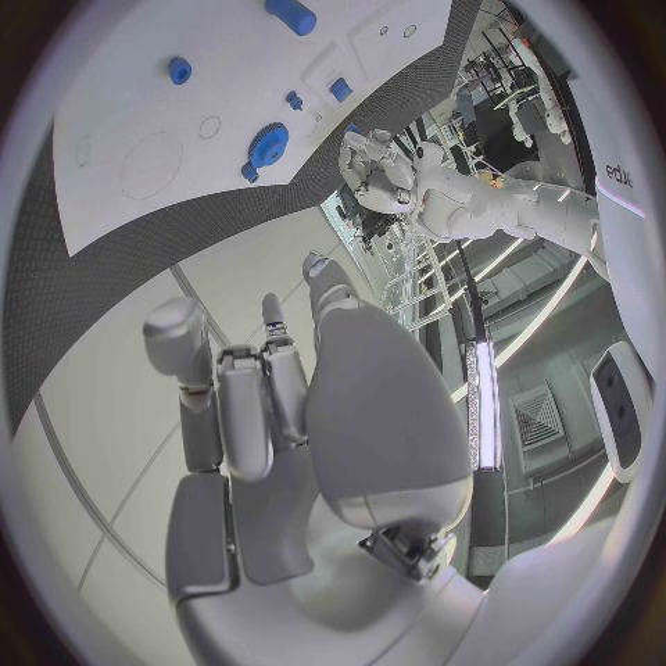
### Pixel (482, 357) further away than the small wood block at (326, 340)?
no small wood block in view

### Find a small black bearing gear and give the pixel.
not in view

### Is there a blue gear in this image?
yes

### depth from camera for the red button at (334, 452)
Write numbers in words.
not in view

